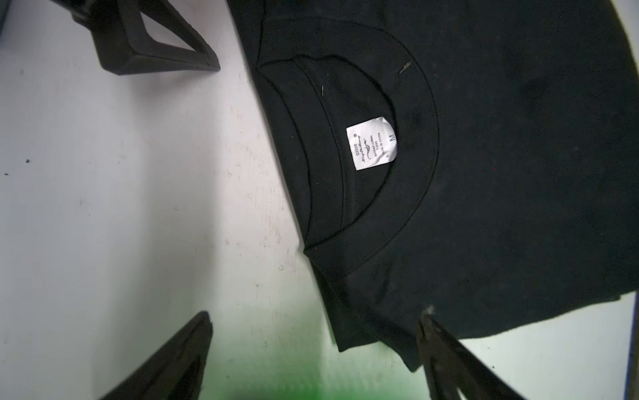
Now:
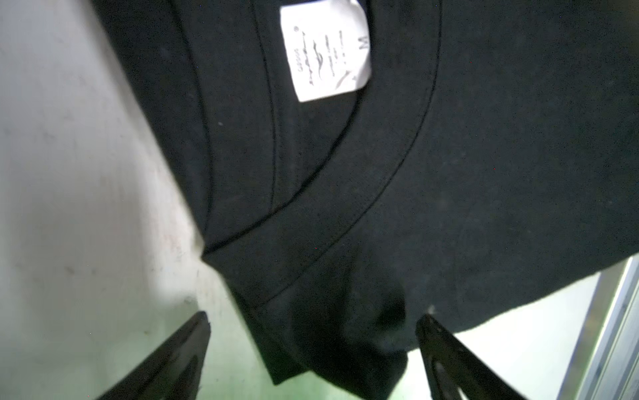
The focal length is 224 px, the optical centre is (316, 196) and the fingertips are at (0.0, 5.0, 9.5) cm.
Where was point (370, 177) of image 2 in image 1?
[400, 211]
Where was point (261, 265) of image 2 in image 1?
[334, 258]
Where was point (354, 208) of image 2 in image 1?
[391, 229]
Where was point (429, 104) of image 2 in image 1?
[435, 168]
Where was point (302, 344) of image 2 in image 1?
[360, 313]
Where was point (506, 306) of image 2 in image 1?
[526, 316]
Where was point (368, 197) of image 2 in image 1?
[399, 223]
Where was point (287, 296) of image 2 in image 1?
[349, 279]
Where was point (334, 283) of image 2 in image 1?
[379, 276]
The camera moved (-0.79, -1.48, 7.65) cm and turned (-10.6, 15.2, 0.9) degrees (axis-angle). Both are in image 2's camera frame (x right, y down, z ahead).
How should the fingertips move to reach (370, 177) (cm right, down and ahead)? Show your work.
In image 1: (400, 211)
Lens distortion: small
With the camera's turn undone = (400, 211) rotated by (10.6, -15.2, -0.9) degrees = (337, 169)
Disparity in x = 337 - 370 = -33 px
Pixels from centre = 337 - 316 = 21 px
Depth = (focal length × move right - pixels from centre × move ahead) / disparity = (224 × (-0.79) - 21 × 7.65) / (-33) = (-176.96 - 160.65) / (-33) = -337.61 / (-33) = 10.2 cm
Right of the camera = (x - centre x) × depth / focal length = (370 - 316) × 10.2 / 224 = 2.5 cm
Down from the camera = (y - centre y) × depth / focal length = (177 - 196) × 10.2 / 224 = -0.9 cm
From the fingertips = (right, down, depth) - fingertips = (2.5, -0.9, 10.2) - (0.0, 5.0, 9.5) = (2.5, -5.9, 0.7) cm
Would the fingertips close on that exact spot? no
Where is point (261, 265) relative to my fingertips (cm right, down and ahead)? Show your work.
In image 1: (334, 258)
Lens distortion: small
With the camera's turn undone = (334, 258) rotated by (10.6, -15.2, -0.9) degrees = (275, 216)
Disparity in y = 216 - 265 = -49 px
Pixels from centre = 216 - 196 = 20 px
Depth = (focal length × move down - pixels from centre × move ahead) / disparity = (224 × (-1.48) - 20 × 7.65) / (-49) = (-331.52 - 153) / (-49) = -484.52 / (-49) = 9.9 cm
Right of the camera ≈ -2.4 cm
Down from the camera ≈ 2.9 cm
From the fingertips = (right, down, depth) - fingertips = (-2.4, 2.9, 9.9) - (0.0, 5.0, 9.5) = (-2.4, -2.1, 0.4) cm
Would the fingertips close on that exact spot? maybe
